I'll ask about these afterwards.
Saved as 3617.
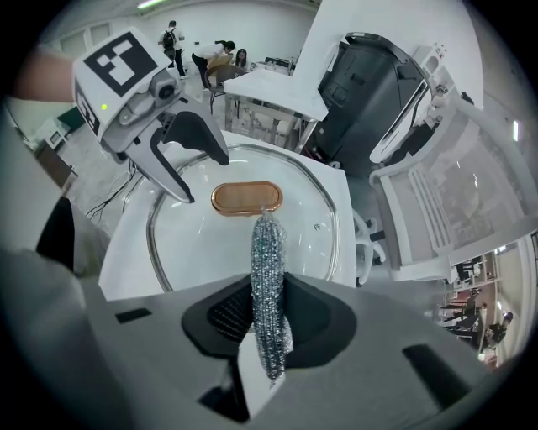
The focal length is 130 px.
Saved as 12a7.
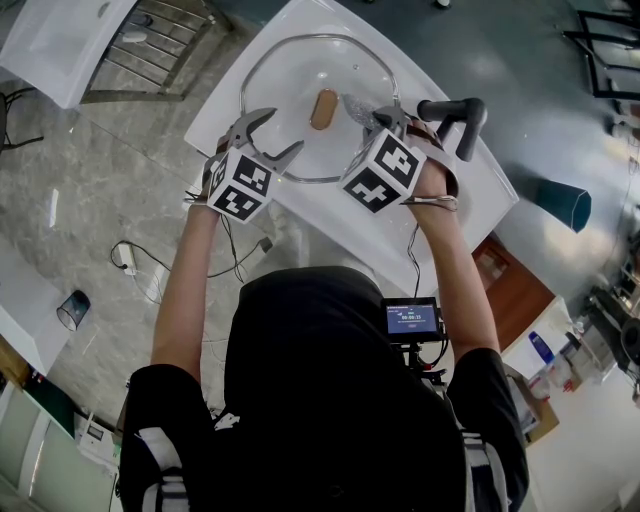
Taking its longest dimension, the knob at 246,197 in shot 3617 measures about 0.08 metres.
